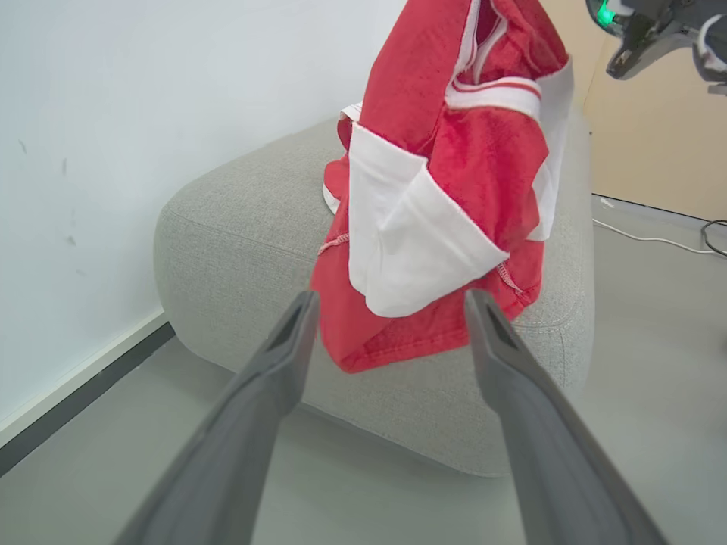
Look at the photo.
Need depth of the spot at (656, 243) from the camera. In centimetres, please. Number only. 105.7
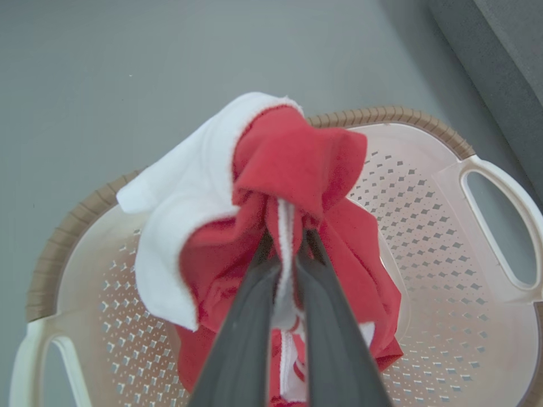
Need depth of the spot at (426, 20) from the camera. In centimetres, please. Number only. 45.2
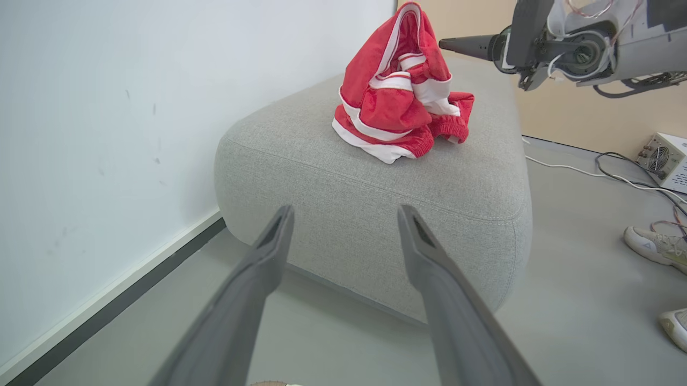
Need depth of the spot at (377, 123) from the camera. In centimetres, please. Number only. 35.9
